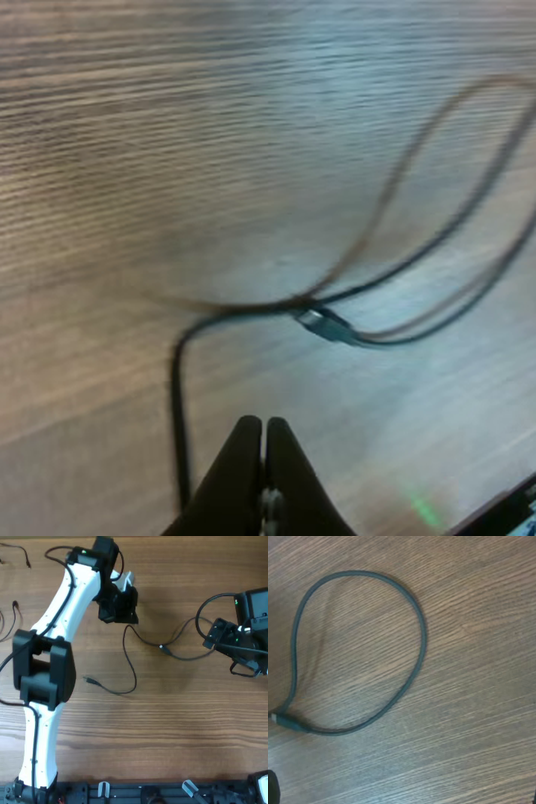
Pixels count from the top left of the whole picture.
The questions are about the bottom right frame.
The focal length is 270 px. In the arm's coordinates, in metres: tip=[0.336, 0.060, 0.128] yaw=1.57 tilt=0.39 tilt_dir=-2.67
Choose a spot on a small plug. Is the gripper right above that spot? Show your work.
Small plug: pixel (290, 721)
Spot straight below the gripper: (441, 714)
Gap right in the picture ≈ -0.143 m
Gap up in the picture ≈ -0.012 m
Picture right, in the arm's axes = (cos(yaw), sin(yaw)) = (cos(1.57), sin(1.57)) = (0.001, 1.000)
Picture up, in the arm's axes = (-sin(yaw), cos(yaw)) = (-1.000, 0.001)
Move = gap right × picture right + gap up × picture up = -0.143 × (0.001, 1.000) + (-0.012) × (-1.000, 0.001) = (0.012, -0.143) m
Target = tip + move = (0.336, 0.060) + (0.012, -0.143) = (0.348, -0.083) m
Length of the move = √(0.012² + (-0.143)²) = 0.144 m
Lined up (within 0.02 m)? 0.144 ≥ 0.02, so no
